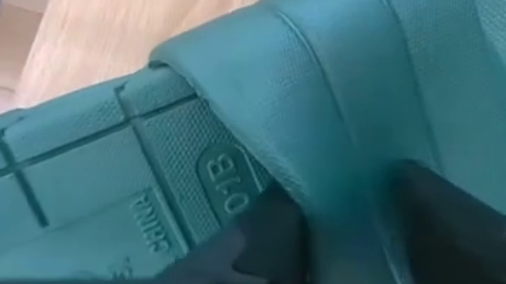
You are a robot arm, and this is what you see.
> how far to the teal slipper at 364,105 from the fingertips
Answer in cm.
Distance is 2.6 centimeters.
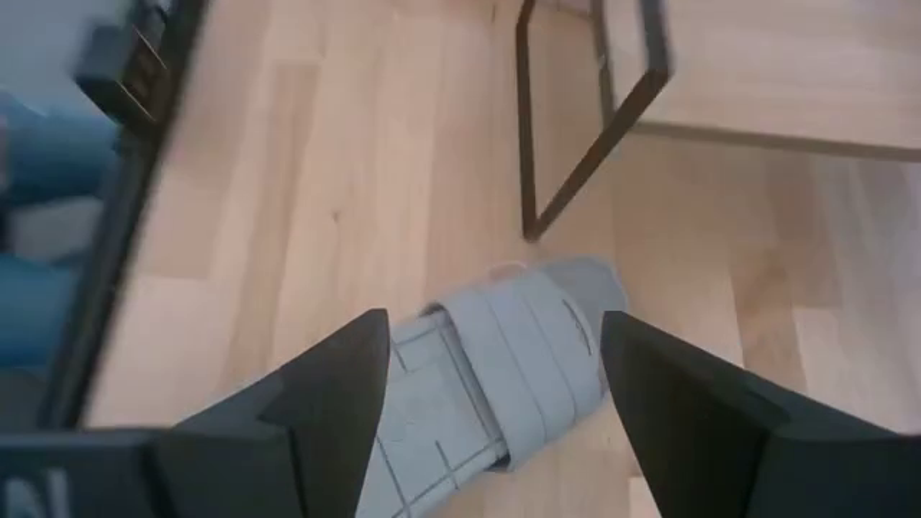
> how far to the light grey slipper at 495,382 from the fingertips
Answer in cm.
Distance is 14.5 centimeters.
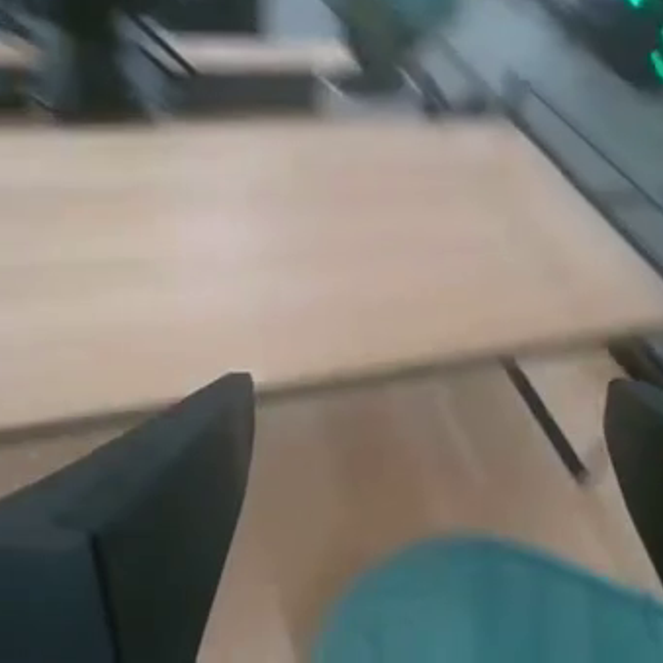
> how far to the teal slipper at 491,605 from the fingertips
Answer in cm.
Distance is 26.1 centimeters.
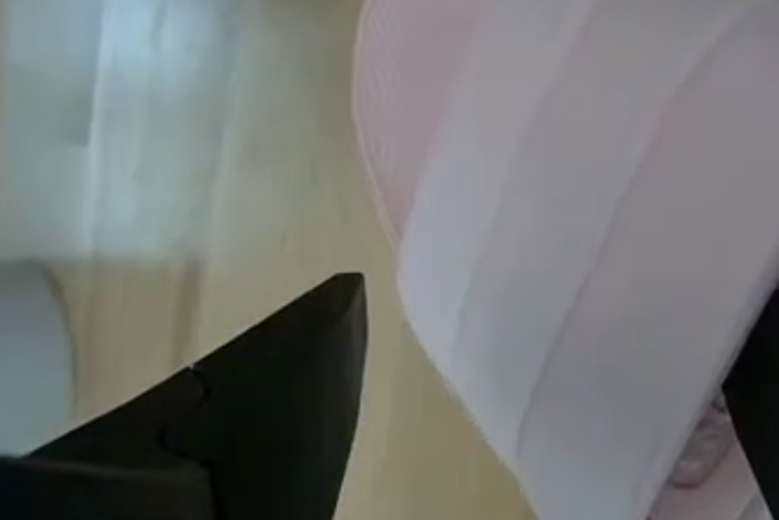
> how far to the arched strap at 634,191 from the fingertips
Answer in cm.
Distance is 2.4 centimeters.
